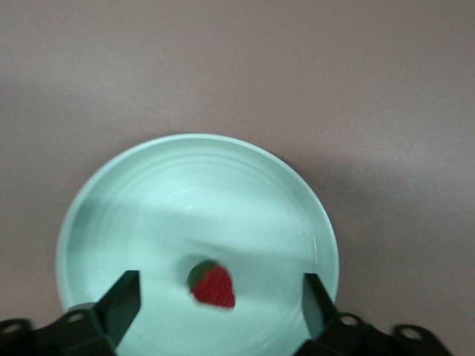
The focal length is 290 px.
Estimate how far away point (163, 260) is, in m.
0.226
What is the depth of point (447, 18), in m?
0.208
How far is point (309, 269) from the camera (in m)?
0.222
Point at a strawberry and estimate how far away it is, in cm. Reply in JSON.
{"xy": [210, 283], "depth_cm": 20.1}
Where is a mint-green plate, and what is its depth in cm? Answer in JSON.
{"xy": [182, 200], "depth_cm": 21.8}
